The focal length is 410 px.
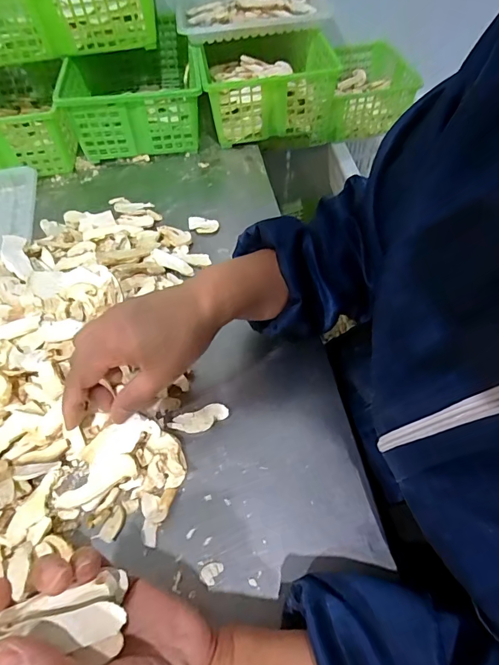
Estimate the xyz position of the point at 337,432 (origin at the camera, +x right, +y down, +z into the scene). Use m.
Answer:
(0.084, 0.096, 0.389)

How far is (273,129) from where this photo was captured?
2.219 feet

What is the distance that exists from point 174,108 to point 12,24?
1.058 feet

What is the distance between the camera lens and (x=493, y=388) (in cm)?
20.9

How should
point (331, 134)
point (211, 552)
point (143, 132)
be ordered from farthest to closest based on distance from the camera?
point (331, 134), point (143, 132), point (211, 552)

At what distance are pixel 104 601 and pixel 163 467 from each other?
5.79 inches

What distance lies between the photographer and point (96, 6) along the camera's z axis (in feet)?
2.09

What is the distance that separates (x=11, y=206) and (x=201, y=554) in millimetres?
578

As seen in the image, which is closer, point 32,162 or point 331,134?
point 32,162

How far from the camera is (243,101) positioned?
25.11 inches

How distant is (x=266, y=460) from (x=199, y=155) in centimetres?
52.7

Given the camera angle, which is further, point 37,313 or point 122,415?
point 37,313

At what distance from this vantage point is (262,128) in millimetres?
667

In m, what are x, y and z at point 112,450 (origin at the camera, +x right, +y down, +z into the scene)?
(-0.121, 0.105, 0.361)

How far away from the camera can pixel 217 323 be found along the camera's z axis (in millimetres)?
335

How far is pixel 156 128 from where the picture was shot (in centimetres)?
63.8

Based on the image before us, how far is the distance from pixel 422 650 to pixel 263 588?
0.12m

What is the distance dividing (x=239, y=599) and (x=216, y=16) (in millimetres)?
853

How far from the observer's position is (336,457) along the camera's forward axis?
0.38 m

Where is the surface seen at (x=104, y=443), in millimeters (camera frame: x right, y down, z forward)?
(-130, 99, 366)

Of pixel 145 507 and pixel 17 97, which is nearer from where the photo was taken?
pixel 145 507

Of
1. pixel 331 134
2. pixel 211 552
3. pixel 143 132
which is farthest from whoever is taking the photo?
pixel 331 134

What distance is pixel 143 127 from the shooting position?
2.071 ft
